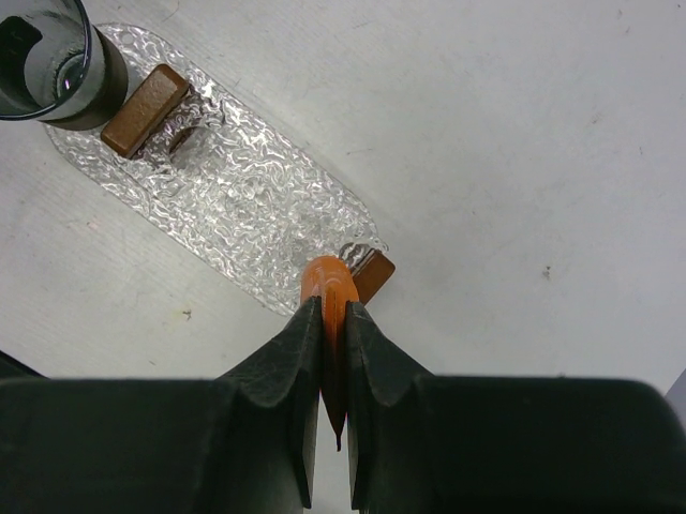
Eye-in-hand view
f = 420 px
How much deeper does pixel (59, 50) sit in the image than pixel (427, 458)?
251 mm.

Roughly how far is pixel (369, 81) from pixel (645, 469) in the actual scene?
347 mm.

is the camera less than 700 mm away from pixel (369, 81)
Yes.

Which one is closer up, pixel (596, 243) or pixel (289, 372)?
Pixel (289, 372).

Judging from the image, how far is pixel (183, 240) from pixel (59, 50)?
152 mm.

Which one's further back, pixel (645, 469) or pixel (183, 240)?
Pixel (183, 240).

